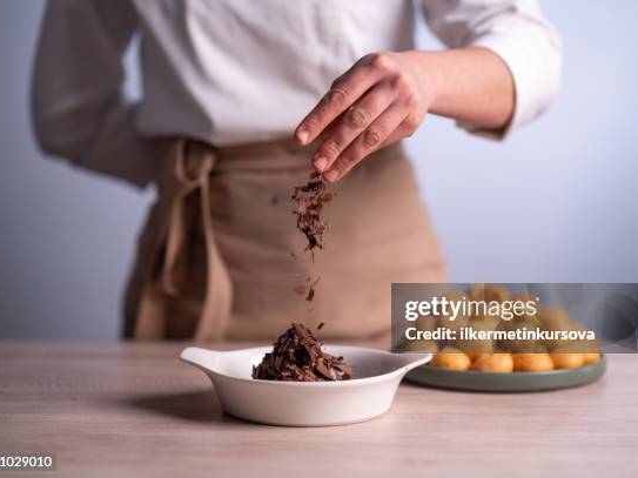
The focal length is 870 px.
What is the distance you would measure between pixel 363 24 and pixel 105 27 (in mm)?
652

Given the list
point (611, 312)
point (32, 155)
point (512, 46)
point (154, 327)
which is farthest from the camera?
point (32, 155)

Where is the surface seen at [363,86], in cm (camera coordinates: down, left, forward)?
(-17, -5, 99)

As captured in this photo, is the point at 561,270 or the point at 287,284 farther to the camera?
the point at 561,270

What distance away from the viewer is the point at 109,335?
274cm

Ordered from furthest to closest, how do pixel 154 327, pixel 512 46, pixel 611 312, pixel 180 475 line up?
pixel 154 327 → pixel 512 46 → pixel 611 312 → pixel 180 475

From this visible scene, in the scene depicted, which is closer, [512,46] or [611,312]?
[611,312]

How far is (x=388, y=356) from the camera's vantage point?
104 centimetres

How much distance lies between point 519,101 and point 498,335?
45 cm

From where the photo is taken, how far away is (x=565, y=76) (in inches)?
104

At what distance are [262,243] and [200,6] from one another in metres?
0.44

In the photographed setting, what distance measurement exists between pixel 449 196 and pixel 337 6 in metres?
1.27

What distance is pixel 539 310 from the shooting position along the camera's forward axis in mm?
1089

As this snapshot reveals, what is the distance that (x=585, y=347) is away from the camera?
1111mm

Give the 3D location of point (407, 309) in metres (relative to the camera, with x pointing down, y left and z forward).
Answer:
(0.09, -0.11, 1.13)

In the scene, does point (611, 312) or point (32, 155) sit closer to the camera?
point (611, 312)

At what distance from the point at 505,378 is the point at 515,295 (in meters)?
0.11

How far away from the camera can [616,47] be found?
264 cm

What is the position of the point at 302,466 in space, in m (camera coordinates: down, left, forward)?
(0.21, 0.01, 0.79)

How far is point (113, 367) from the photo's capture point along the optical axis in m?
1.25

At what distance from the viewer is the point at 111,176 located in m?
1.96

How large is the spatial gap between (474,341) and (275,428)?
0.30 meters

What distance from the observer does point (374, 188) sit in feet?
5.24
